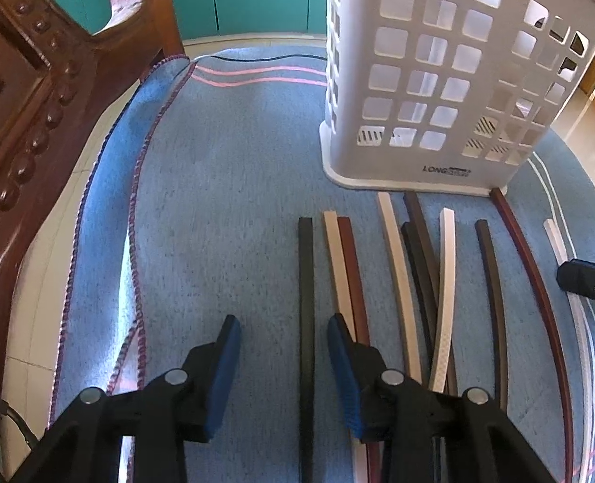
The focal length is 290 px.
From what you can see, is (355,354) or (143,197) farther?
(143,197)

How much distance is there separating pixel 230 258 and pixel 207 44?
1.41m

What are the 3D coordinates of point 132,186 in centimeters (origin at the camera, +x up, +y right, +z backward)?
(3.2, -9.2, -14.3)

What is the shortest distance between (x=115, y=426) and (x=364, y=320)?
0.353 ft

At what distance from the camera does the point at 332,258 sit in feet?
0.46

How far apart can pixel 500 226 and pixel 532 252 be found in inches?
1.20

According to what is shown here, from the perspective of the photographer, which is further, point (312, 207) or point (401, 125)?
point (312, 207)

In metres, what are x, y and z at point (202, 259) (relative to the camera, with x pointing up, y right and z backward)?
(-0.009, -0.046, -0.136)

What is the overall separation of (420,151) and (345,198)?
0.05m

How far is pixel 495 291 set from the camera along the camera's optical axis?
134mm

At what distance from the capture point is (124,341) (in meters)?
0.11

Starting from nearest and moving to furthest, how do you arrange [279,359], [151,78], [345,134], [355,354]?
[355,354], [279,359], [345,134], [151,78]

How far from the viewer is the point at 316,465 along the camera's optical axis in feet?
0.32

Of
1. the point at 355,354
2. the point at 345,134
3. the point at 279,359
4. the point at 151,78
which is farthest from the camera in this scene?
the point at 151,78

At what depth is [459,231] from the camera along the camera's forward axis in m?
0.15

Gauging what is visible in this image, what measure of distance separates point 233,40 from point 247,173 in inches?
53.55

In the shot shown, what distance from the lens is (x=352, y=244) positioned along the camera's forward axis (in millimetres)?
145

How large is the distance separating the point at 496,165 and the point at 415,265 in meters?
0.09

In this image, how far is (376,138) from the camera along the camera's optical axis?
5.59 inches

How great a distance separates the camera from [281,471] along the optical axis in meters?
0.09

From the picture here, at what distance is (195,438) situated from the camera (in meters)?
0.06

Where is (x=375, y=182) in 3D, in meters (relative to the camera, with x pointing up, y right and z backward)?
(0.035, 0.046, -0.164)
